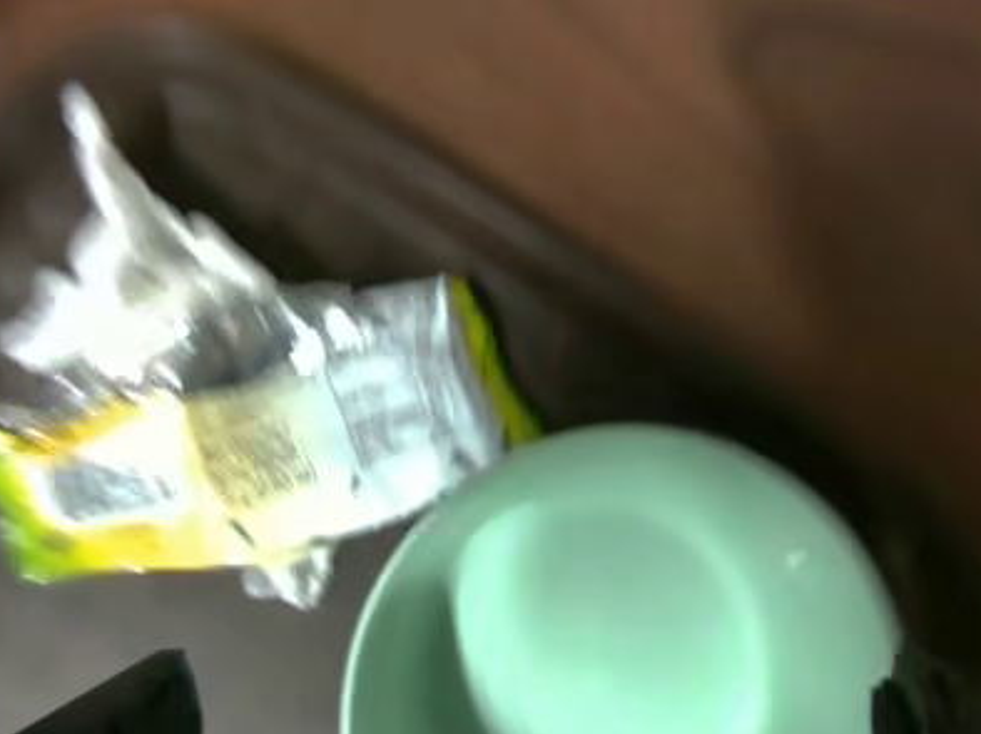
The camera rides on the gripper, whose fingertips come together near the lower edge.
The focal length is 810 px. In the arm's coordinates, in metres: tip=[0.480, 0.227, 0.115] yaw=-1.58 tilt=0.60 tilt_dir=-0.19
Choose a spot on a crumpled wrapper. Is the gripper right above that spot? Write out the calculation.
Crumpled wrapper: at (237, 451)
Going straight down, the gripper lands at: (470, 626)
Error right in the picture ≈ -0.052 m
Error up in the picture ≈ 0.041 m
Picture right, in the arm's axes = (cos(yaw), sin(yaw)) = (cos(-1.58), sin(-1.58)) = (-0.009, -1.000)
Picture up, in the arm's axes = (-sin(yaw), cos(yaw)) = (1.000, -0.009)
Move = error right × picture right + error up × picture up = -0.052 × (-0.009, -1.000) + 0.041 × (1.000, -0.009) = (0.041, 0.052) m
Target = tip + move = (0.480, 0.227) + (0.041, 0.052) = (0.521, 0.279) m
Length of the move = √(0.041² + 0.052²) = 0.066 m
Lined up (within 0.02 m)? 0.066 ≥ 0.02, so no
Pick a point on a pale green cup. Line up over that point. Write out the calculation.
Pale green cup: at (608, 638)
Going straight down, the gripper lands at: (470, 626)
Error right in the picture ≈ 0.038 m
Error up in the picture ≈ -0.004 m
Picture right, in the arm's axes = (cos(yaw), sin(yaw)) = (cos(-1.58), sin(-1.58)) = (-0.009, -1.000)
Picture up, in the arm's axes = (-sin(yaw), cos(yaw)) = (1.000, -0.009)
Move = error right × picture right + error up × picture up = 0.038 × (-0.009, -1.000) + (-0.004) × (1.000, -0.009) = (-0.004, -0.038) m
Target = tip + move = (0.480, 0.227) + (-0.004, -0.038) = (0.476, 0.189) m
Length of the move = √((-0.004)² + (-0.038)²) = 0.038 m
Lined up already (within 0.02 m)? 0.038 ≥ 0.02, so no
